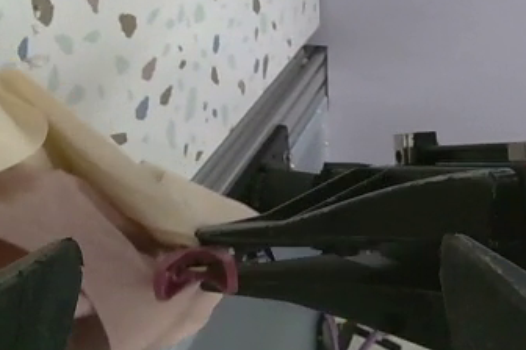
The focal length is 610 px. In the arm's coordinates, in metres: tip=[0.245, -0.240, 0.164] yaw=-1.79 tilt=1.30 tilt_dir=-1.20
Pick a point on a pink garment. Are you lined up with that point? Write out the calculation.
Pink garment: at (32, 205)
Where the gripper would land, going straight down: (261, 241)
Offset right in the picture ≈ 0.033 m (measured parallel to the ground, though from here the point appears left of the landing spot)
Offset up in the picture ≈ -0.015 m (measured parallel to the ground, though from here the point appears above the landing spot)
Picture right, in the arm's axes = (cos(yaw), sin(yaw)) = (cos(-1.79), sin(-1.79)) = (-0.217, -0.976)
Picture up, in the arm's axes = (-sin(yaw), cos(yaw)) = (0.976, -0.217)
Move = offset right · picture right + offset up · picture up = 0.033 · (-0.217, -0.976) + (-0.015) · (0.976, -0.217) = (-0.022, -0.029) m
New position = tip + move = (0.245, -0.240) + (-0.022, -0.029) = (0.223, -0.269) m
Length of the move = √((-0.022)² + (-0.029)²) = 0.036 m
Lined up (within 0.02 m)? 0.036 ≥ 0.02, so no
